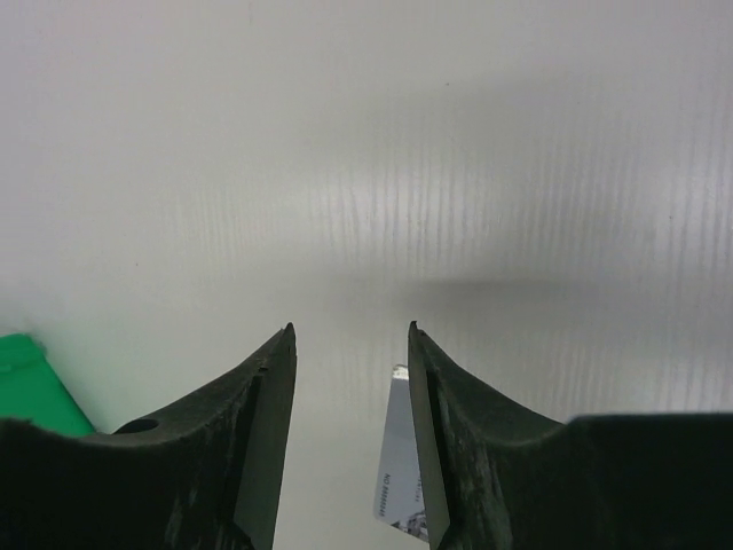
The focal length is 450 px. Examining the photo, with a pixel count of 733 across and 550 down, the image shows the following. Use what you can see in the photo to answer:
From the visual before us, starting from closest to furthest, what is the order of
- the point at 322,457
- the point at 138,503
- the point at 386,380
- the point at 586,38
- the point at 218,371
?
the point at 138,503 → the point at 586,38 → the point at 386,380 → the point at 322,457 → the point at 218,371

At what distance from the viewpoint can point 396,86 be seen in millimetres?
176

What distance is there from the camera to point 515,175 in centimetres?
16.4

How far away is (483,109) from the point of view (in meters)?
0.164

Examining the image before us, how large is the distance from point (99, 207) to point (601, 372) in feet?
0.918

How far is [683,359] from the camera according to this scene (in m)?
0.152

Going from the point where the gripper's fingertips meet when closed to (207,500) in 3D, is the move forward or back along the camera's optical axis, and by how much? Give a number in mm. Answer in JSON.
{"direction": "back", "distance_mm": 81}

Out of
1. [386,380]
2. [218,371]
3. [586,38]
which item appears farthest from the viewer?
[218,371]

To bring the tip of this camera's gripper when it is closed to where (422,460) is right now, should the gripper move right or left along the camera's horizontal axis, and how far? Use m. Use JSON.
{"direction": "right", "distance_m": 0.020}

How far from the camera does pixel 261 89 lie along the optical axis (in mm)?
203

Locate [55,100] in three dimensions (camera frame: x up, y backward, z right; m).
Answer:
(0.106, -0.266, -0.188)

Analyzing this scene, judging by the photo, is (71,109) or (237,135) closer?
(237,135)

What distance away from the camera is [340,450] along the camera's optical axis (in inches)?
8.83

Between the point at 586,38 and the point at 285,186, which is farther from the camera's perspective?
the point at 285,186

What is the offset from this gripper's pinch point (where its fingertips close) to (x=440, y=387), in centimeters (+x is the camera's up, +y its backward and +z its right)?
(-0.3, 5.6, 2.1)

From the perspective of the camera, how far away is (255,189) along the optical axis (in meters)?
0.215

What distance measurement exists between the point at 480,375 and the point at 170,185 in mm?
185

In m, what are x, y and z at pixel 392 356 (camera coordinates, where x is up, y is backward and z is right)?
(-0.035, -0.201, 0.010)

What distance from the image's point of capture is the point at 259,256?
0.222 m

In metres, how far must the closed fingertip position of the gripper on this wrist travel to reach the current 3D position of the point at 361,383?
0.069

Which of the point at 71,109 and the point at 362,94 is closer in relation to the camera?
the point at 362,94

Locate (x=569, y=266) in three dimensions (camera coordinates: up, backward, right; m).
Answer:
(0.004, -0.162, 0.072)

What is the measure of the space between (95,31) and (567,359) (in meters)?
0.286

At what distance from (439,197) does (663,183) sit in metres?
0.076

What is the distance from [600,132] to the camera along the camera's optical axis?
5.89 inches

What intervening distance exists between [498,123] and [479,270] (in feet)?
0.182

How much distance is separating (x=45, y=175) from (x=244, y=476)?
0.951 ft
